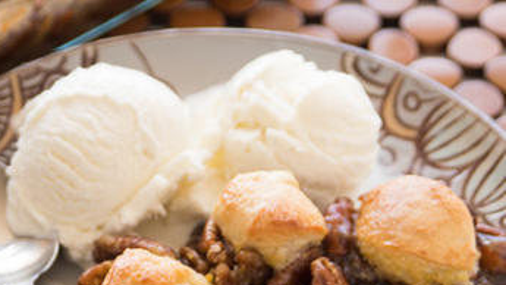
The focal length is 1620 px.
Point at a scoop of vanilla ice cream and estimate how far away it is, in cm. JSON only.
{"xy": [283, 130], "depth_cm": 46.1}
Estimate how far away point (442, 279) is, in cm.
42.6
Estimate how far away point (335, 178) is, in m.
0.461
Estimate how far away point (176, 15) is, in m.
0.552
